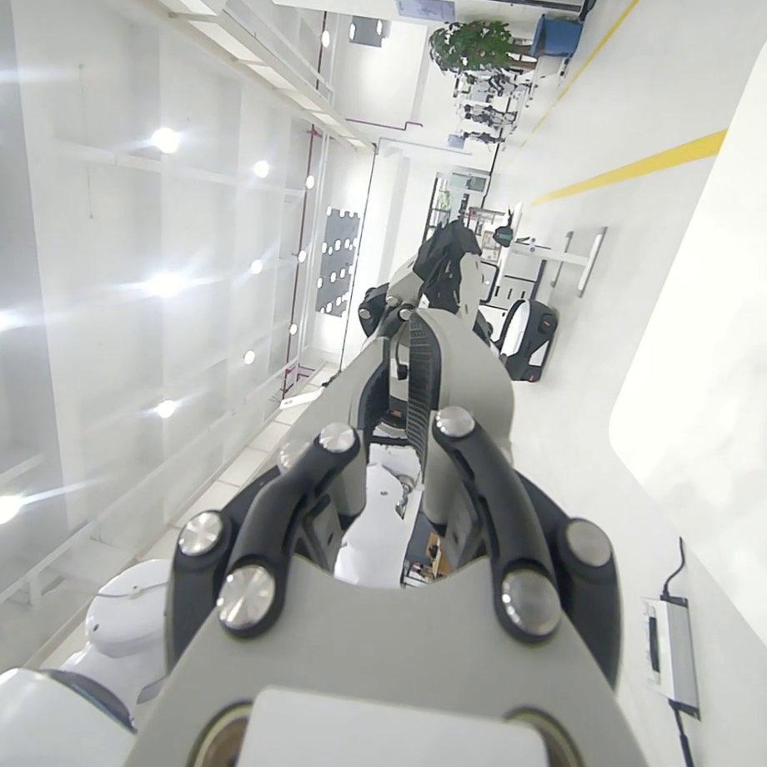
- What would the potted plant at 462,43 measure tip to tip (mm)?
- Roughly 1079 mm.
